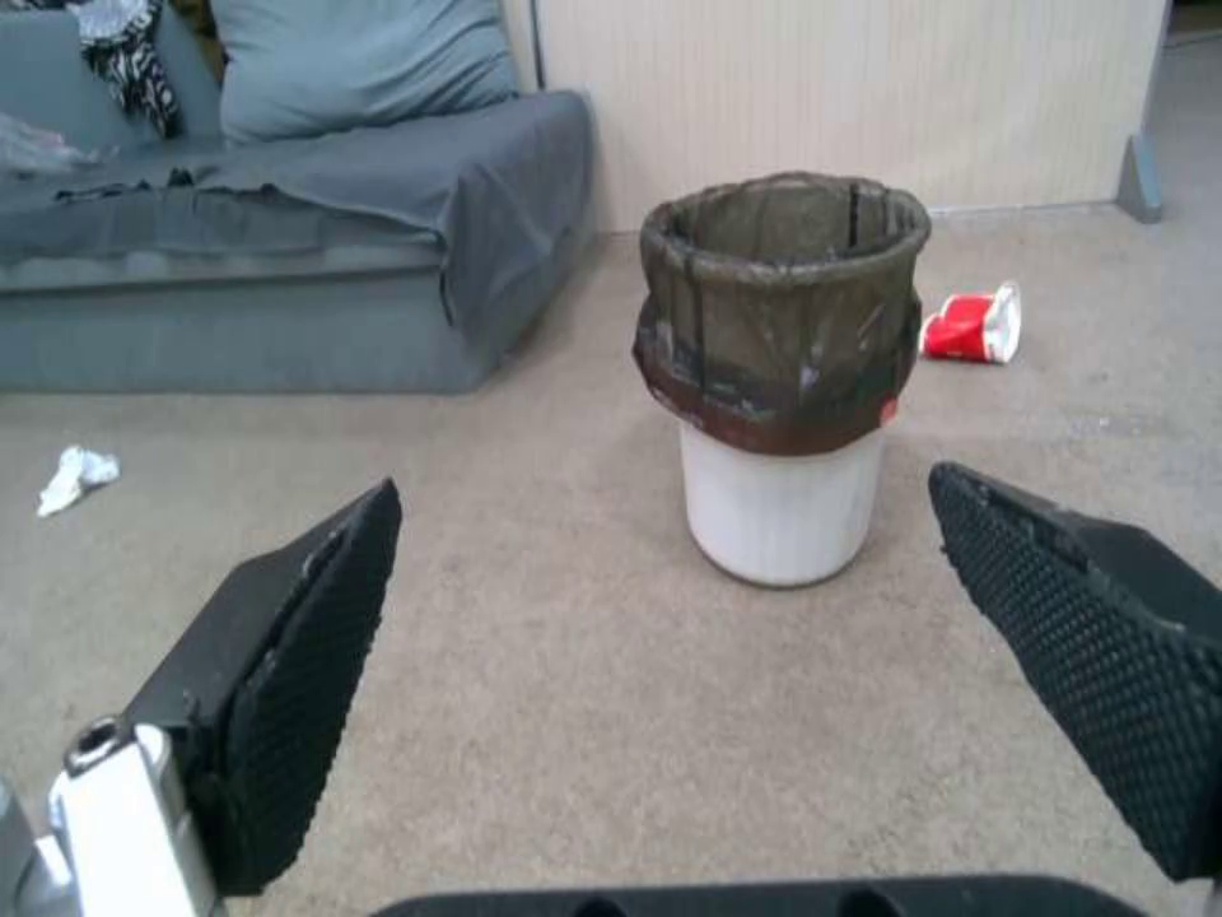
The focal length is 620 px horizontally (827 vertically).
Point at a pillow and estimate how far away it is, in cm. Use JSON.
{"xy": [316, 68], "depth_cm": 138.7}
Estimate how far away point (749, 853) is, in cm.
44.1
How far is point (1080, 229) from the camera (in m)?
1.32
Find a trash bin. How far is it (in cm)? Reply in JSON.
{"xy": [778, 326], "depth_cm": 52.4}
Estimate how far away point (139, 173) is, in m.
1.15
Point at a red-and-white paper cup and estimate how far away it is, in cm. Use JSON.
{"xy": [978, 326], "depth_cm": 91.6}
